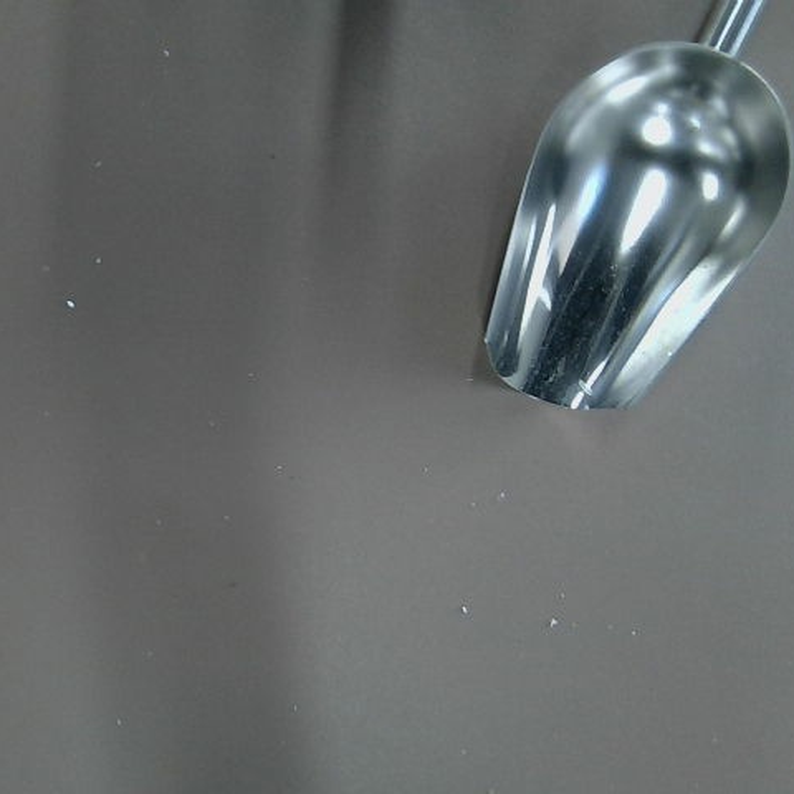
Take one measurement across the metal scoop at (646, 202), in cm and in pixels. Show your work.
Real size ≈ 10.1 cm
Edge pixels: (545, 126), (739, 272)
Apparent size = sqrt((739 - 545)^2 + (272 - 126)^2) = 243 px
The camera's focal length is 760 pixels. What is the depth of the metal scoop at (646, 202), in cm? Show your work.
Depth = focal length * real size / apparent size = 760 * 10.1 / 243 = 31.6 cm
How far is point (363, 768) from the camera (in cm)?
35.8
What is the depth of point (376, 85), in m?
0.337
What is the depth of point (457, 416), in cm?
34.6
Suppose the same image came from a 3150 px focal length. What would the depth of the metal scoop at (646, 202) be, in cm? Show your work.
Depth = focal length * real size / apparent size = 3150 * 10.1 / 243 = 130.9 cm
